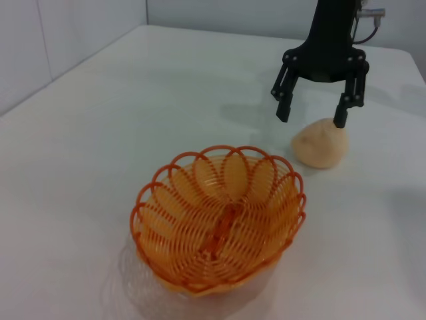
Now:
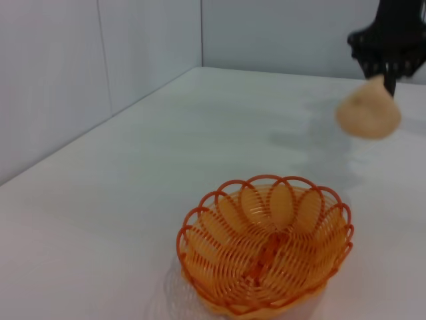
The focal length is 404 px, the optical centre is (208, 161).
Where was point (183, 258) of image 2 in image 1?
[137, 237]
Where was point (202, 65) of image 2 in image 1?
[148, 22]
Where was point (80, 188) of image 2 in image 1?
[21, 163]
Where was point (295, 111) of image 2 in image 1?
[246, 74]
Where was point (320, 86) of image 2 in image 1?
[270, 47]
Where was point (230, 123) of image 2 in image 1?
[180, 87]
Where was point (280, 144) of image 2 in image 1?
[232, 110]
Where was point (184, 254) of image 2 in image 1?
[139, 233]
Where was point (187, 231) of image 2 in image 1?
[141, 208]
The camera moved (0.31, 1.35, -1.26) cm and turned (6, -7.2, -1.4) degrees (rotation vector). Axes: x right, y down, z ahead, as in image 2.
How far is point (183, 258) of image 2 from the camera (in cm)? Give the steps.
Same point in image 1: (137, 237)
Lens distortion: small
Without the rotation = (137, 237) rotated by (-6, 7.2, 1.4) degrees = (185, 279)
Shift in y = 279 − 258 = 21 px
Pixels from centre = 279 − 161 = 118 px
Depth = (focal length × move down − pixels from centre × move ahead) / shift = (404 × 1.35 − 118 × (-1.26)) / 21 = (545.4 − (-148.68)) / 21 = 694.08 / 21 = 33.1 cm
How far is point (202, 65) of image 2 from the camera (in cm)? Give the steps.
Same point in image 1: (148, 22)
Lens distortion: small
Without the rotation = (148, 22) rotated by (-6, 7.2, 1.4) degrees = (203, 68)
Shift in y = 68 − 65 = 3 px, too small to triangulate
Depth ≈ 91.2 cm
